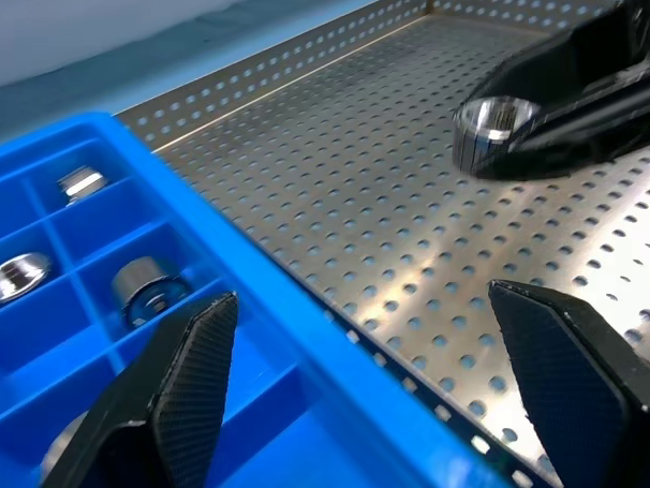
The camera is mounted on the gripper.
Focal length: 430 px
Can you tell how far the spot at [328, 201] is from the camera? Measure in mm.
290 mm or so.
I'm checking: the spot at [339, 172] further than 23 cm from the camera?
yes
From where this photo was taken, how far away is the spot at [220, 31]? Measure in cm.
I'd say 54.2 cm.
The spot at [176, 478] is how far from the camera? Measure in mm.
67 mm or so.
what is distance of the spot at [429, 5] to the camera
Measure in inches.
I'd say 20.0 in.
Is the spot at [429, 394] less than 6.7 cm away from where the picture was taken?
no
